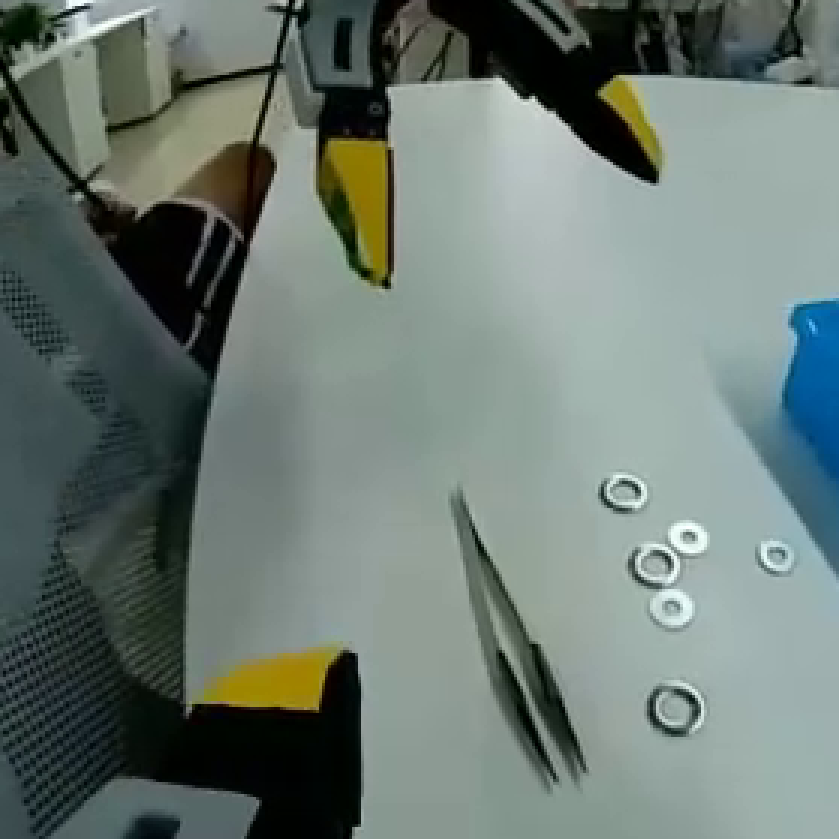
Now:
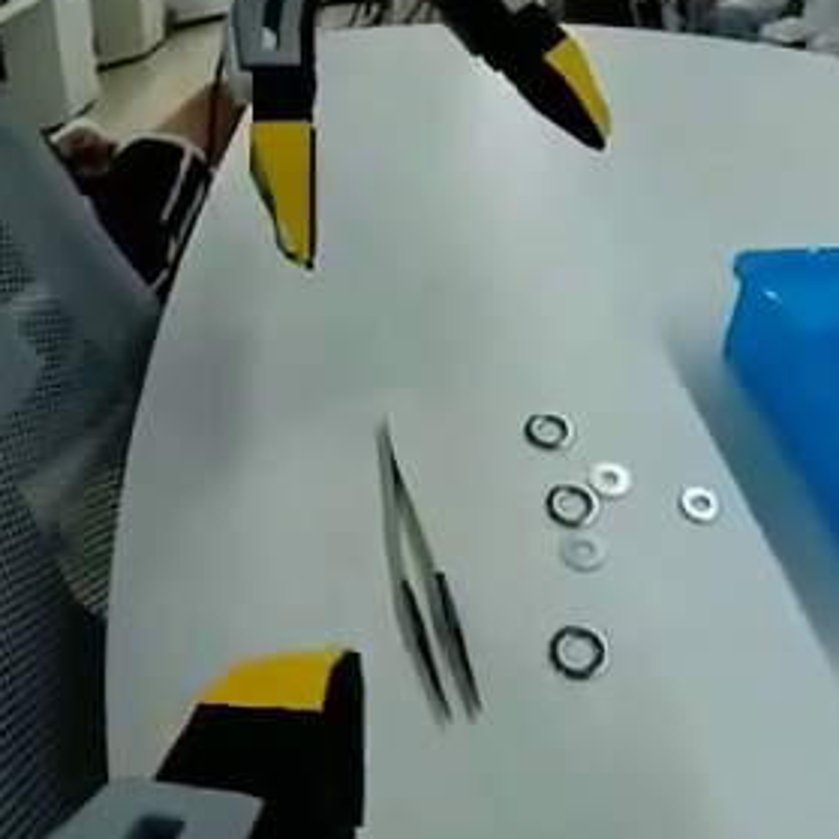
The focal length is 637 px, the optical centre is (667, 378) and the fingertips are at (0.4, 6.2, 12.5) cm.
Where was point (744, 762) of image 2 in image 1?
out of view
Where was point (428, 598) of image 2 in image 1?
[524, 667]
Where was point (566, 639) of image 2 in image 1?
[662, 697]
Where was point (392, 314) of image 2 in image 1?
[452, 377]
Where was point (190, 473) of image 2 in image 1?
[259, 545]
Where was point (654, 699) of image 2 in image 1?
[750, 751]
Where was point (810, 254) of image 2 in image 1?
out of view
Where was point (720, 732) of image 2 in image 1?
[815, 775]
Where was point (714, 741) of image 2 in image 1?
[810, 784]
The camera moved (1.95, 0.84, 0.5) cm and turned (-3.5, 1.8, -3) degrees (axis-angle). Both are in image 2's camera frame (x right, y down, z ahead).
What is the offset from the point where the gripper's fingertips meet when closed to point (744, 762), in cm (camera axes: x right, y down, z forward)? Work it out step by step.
Same point in image 1: out of view, so can't triangulate
Depth ≈ 17.0 cm
Right of the camera ≈ 2.4 cm
Down from the camera ≈ 11.9 cm
From the fingertips = (right, down, depth) − fingertips = (2.4, 11.9, 17.0) − (0.4, 6.2, 12.5) = (2.0, 5.7, 4.5) cm
If I closed now, would that point be between the fingertips? no
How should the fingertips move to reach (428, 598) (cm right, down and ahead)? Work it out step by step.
Same point in image 1: (524, 667)
Lens distortion: too large to triangulate
Depth ≈ 19.0 cm
Right of the camera ≈ -7.9 cm
Down from the camera ≈ 7.3 cm
From the fingertips = (right, down, depth) − fingertips = (-7.9, 7.3, 19.0) − (0.4, 6.2, 12.5) = (-8.3, 1.1, 6.5) cm
If I closed now, would that point be between the fingertips? no
